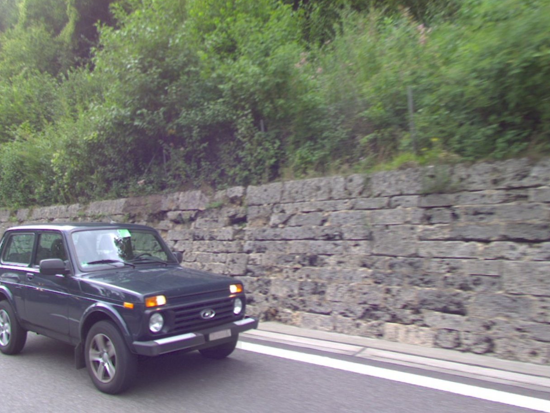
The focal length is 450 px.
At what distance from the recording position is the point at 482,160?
5916 mm

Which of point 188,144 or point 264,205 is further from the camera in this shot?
point 188,144

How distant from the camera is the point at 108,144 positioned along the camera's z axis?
10.0 metres

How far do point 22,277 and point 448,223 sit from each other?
5.12 m

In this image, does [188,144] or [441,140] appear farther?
[188,144]

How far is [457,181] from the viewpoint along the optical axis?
595 centimetres

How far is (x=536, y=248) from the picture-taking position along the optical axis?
528cm

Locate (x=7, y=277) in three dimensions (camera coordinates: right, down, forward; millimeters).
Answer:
(-3283, 841, 5160)

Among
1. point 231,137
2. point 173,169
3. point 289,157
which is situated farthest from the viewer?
point 173,169

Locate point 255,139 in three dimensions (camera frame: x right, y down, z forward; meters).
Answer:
(-0.37, -1.16, 8.13)

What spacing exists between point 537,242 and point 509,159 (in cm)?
101

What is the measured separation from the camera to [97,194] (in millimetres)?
10416

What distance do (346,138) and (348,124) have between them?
235mm

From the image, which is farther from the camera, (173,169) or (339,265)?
(173,169)

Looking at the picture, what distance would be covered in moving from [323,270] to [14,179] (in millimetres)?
11149

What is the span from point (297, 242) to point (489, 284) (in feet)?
8.48

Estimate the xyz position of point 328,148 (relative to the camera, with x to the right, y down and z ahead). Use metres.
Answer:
(0.86, -0.91, 7.58)

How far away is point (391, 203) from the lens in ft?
20.8

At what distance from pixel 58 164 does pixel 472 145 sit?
985 cm

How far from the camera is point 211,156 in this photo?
8.95 meters

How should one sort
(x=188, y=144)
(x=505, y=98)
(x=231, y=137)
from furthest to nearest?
1. (x=188, y=144)
2. (x=231, y=137)
3. (x=505, y=98)

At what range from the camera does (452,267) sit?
5701mm

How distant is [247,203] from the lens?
25.3 feet
